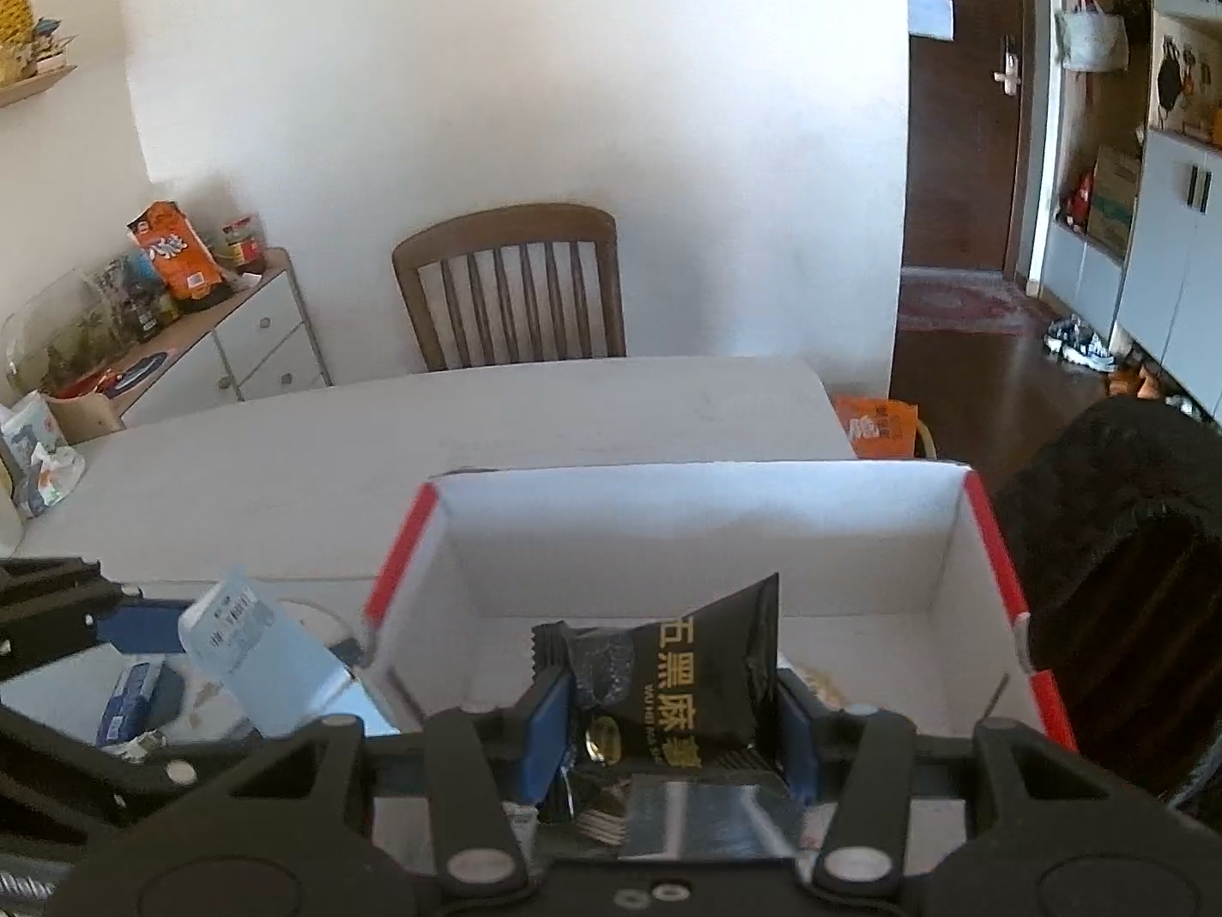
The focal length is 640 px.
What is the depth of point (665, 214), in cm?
109.1
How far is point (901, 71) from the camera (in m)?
0.869
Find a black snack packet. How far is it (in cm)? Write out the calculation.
Position in the image: (684, 691)
Endpoints: (574, 677), (776, 671)
Size in the image = sqrt((776 - 574)^2 + (677 - 671)^2) = 202 px
True size: about 4.2 cm
Depth = focal length * true size / size in the image = 640 * 4.2 / 202 = 13.3 cm
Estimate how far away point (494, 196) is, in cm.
105.8
